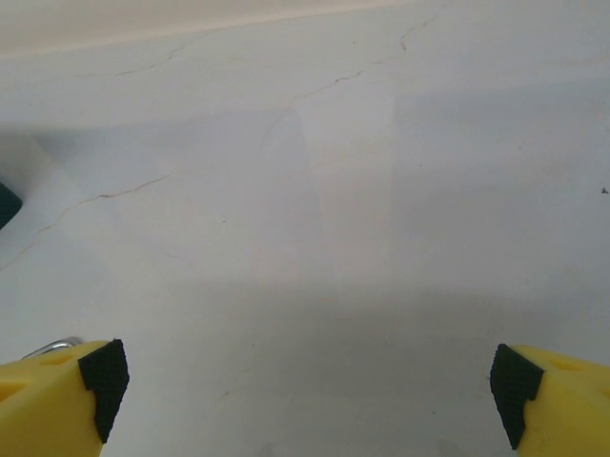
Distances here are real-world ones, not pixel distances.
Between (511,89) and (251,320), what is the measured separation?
0.733 feet

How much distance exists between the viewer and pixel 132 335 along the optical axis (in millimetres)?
181

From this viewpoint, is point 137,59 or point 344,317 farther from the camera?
point 137,59

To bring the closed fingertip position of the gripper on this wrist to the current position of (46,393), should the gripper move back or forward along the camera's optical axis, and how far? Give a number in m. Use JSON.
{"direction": "back", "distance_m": 0.026}

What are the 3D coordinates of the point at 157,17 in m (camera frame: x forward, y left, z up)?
(0.413, 0.162, 0.235)

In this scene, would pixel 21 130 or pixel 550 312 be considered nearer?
pixel 550 312

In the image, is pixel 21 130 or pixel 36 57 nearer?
pixel 21 130

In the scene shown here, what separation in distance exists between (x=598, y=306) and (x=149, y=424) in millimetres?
192

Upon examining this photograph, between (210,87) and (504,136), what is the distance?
0.23 metres

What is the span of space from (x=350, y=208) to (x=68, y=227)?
178 millimetres

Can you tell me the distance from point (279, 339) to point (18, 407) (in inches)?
4.45

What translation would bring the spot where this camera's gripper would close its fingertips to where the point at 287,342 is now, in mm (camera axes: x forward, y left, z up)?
(72, 8, -17)

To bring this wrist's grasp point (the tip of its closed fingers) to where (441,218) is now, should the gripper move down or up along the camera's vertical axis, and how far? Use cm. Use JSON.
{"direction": "up", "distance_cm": 3.9}

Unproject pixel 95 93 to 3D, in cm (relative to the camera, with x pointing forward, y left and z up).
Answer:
(34.3, 19.1, 12.5)

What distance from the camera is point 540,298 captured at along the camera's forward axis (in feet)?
0.52

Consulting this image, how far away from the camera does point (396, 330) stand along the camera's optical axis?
0.16m

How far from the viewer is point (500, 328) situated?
0.15 meters

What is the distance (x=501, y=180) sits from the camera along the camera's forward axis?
20.2 centimetres

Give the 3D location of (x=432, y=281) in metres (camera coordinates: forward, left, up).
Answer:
(0.173, -0.060, -0.024)

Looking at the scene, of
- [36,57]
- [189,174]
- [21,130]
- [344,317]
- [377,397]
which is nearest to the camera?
[377,397]

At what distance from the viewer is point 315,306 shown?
17.5 centimetres

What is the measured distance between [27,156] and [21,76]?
0.541 ft

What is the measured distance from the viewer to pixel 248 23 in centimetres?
39.0

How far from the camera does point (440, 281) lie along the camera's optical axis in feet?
0.56

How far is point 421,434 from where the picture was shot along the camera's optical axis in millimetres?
136

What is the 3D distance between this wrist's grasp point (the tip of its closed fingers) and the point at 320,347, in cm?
7.1

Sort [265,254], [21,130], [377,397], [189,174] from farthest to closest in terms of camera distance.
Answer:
[21,130], [189,174], [265,254], [377,397]
